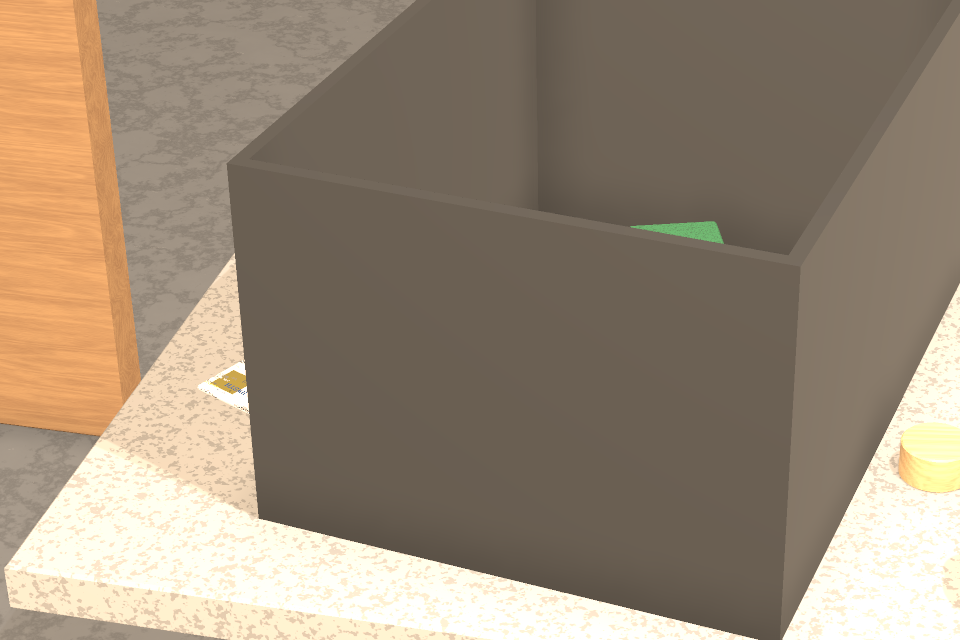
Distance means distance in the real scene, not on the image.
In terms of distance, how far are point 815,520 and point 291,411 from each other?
11.12 inches

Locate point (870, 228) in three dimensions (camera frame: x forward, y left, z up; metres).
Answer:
(1.157, -0.202, 0.047)

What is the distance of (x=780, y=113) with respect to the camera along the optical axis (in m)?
1.438

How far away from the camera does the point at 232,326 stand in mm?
1427

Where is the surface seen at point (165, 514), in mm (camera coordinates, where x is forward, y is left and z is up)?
(1251, 175, -109)

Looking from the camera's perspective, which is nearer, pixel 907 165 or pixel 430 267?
pixel 430 267

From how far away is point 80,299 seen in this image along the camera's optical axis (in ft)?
8.029

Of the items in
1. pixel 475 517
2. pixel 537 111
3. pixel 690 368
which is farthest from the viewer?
pixel 537 111

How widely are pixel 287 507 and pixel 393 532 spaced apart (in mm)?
65

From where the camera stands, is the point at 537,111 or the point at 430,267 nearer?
the point at 430,267

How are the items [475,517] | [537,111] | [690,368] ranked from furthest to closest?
[537,111]
[475,517]
[690,368]

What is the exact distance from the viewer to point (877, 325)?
122.3 centimetres

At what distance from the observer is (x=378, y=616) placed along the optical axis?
3.829 feet

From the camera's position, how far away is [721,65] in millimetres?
1438

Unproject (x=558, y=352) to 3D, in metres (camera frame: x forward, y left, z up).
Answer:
(1.107, -0.039, -0.016)

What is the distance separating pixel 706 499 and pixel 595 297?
0.391ft

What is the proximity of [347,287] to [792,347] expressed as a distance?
0.234 m

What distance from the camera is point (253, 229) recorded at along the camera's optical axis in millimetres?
1147

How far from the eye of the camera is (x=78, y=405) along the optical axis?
2.523 m

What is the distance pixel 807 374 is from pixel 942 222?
30.7cm

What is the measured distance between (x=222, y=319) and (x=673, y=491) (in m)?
0.419

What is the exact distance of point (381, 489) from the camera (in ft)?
3.930
